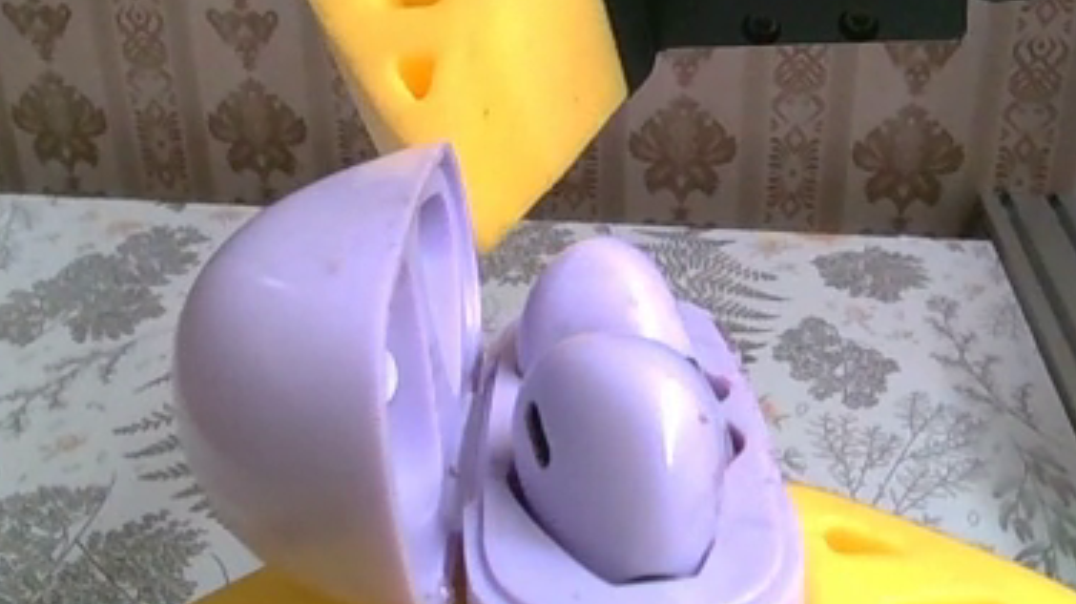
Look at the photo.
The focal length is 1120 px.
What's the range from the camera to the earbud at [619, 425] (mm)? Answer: Approx. 62mm
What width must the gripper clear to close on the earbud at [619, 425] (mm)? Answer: Approx. 13mm
